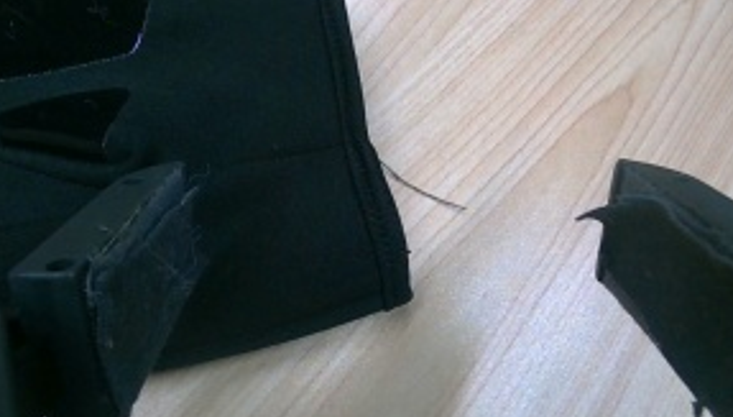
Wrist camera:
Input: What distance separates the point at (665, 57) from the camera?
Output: 176 mm.
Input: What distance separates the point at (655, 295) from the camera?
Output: 91 mm.
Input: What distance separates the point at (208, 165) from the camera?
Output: 121 mm.
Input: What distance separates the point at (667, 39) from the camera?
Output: 179 mm.
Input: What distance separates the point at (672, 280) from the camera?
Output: 85 mm.
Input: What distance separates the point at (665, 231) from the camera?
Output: 86 mm.
